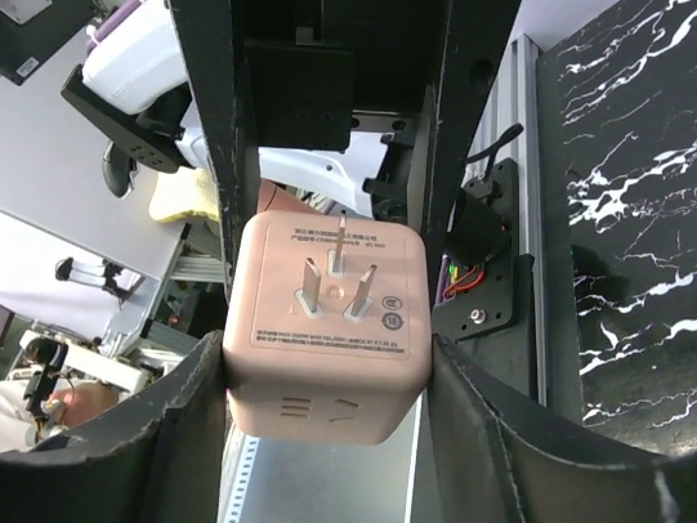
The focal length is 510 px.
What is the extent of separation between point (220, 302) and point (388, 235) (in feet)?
9.638

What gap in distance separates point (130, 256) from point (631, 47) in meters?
2.060

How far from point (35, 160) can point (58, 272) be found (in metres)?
0.956

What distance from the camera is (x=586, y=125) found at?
19.10 inches

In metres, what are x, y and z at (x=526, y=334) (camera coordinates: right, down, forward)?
(0.149, 0.061, 0.425)

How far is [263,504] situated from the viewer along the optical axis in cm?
64.3

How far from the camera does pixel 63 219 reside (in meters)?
2.023

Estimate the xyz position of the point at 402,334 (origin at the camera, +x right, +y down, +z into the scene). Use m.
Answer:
(0.014, 0.019, 0.131)

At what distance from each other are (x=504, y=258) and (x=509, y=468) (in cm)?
41.9

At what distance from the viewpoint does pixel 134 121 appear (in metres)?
0.443

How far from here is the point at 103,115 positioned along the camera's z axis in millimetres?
425

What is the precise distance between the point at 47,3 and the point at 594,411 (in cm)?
86.1

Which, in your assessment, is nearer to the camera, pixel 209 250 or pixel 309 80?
pixel 309 80

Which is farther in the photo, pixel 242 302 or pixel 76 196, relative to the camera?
pixel 76 196

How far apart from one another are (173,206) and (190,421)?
226.2 centimetres

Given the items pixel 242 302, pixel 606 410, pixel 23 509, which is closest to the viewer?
pixel 23 509

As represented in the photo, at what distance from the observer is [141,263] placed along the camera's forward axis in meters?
2.167

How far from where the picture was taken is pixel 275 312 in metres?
0.130

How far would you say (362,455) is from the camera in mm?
527

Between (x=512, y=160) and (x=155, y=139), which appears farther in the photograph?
(x=512, y=160)

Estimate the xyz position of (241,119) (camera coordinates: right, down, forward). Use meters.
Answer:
(-0.034, -0.045, 0.161)

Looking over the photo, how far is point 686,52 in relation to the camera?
16.86 inches

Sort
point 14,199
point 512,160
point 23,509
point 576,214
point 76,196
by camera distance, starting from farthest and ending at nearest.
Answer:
point 76,196, point 14,199, point 512,160, point 576,214, point 23,509
